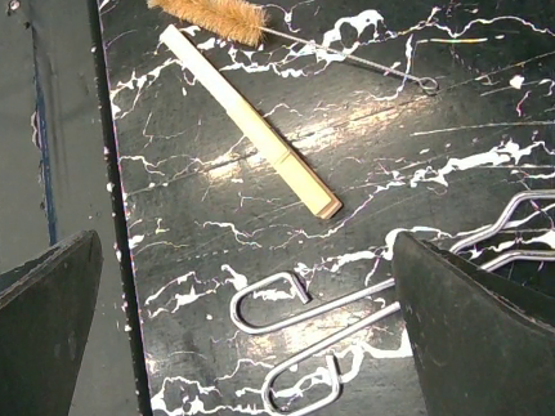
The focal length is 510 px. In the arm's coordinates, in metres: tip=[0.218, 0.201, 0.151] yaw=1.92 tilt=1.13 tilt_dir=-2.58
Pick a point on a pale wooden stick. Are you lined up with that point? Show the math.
Pale wooden stick: at (273, 147)
Where the gripper would land, going straight down: (358, 262)
Gap right in the picture ~ -0.043 m
Gap up in the picture ~ 0.067 m
Picture right, in the arm's axes = (cos(yaw), sin(yaw)) = (cos(1.92), sin(1.92)) = (-0.342, 0.940)
Picture up, in the arm's axes = (-sin(yaw), cos(yaw)) = (-0.940, -0.342)
Move = gap right * picture right + gap up * picture up = -0.043 * (-0.342, 0.940) + 0.067 * (-0.940, -0.342) = (-0.048, -0.063) m
New position = tip + move = (0.218, 0.201) + (-0.048, -0.063) = (0.170, 0.138) m
Distance to move = sqrt((-0.048)**2 + (-0.063)**2) = 0.079 m
Lined up (within 0.02 m)? 0.079 >= 0.02, so no
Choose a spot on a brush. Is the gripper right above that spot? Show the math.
Brush: at (224, 14)
Where the gripper would land, going straight down: (358, 262)
Gap right in the picture ~ -0.072 m
Gap up in the picture ~ 0.156 m
Picture right, in the arm's axes = (cos(yaw), sin(yaw)) = (cos(1.92), sin(1.92)) = (-0.342, 0.940)
Picture up, in the arm's axes = (-sin(yaw), cos(yaw)) = (-0.940, -0.342)
Move = gap right * picture right + gap up * picture up = -0.072 * (-0.342, 0.940) + 0.156 * (-0.940, -0.342) = (-0.122, -0.121) m
New position = tip + move = (0.218, 0.201) + (-0.122, -0.121) = (0.096, 0.080) m
Distance to move = sqrt((-0.122)**2 + (-0.121)**2) = 0.172 m
Lined up (within 0.02 m)? 0.172 >= 0.02, so no
